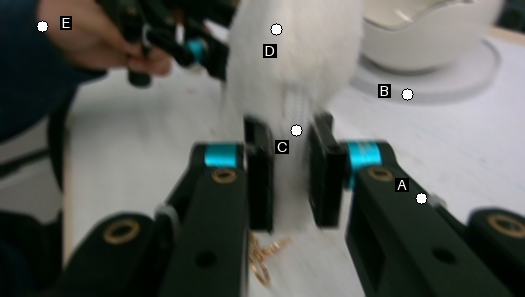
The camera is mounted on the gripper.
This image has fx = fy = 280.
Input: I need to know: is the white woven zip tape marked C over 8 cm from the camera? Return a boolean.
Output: True
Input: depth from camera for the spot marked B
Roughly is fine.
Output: Roughly 27 cm
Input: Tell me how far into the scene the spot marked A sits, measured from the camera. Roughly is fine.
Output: Roughly 7 cm
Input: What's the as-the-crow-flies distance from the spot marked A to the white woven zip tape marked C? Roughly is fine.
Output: Roughly 5 cm
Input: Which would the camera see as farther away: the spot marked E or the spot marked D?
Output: The spot marked E
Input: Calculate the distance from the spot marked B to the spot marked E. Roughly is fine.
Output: Roughly 33 cm
